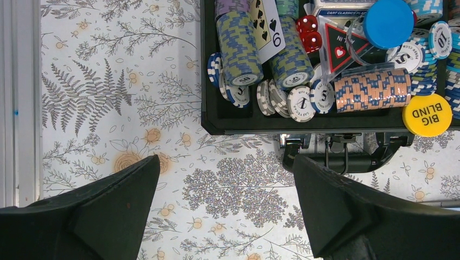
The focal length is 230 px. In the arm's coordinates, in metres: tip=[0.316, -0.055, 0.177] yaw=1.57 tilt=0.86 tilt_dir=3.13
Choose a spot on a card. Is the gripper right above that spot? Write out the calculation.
Card: pixel (270, 43)
Going straight down, the gripper lands at: (227, 145)
Error right in the picture: about 0.043 m
Error up in the picture: about 0.108 m
Picture right, in the arm's axes = (cos(yaw), sin(yaw)) = (cos(1.57), sin(1.57)) = (0.001, 1.000)
Picture up, in the arm's axes = (-sin(yaw), cos(yaw)) = (-1.000, 0.001)
Move = error right * picture right + error up * picture up = 0.043 * (0.001, 1.000) + 0.108 * (-1.000, 0.001) = (-0.108, 0.043) m
Goal = tip + move = (0.316, -0.055) + (-0.108, 0.043) = (0.208, -0.012) m
Distance to move = sqrt((-0.108)^2 + 0.043^2) = 0.116 m
Lined up (within 0.02 m)? 0.116 >= 0.02, so no
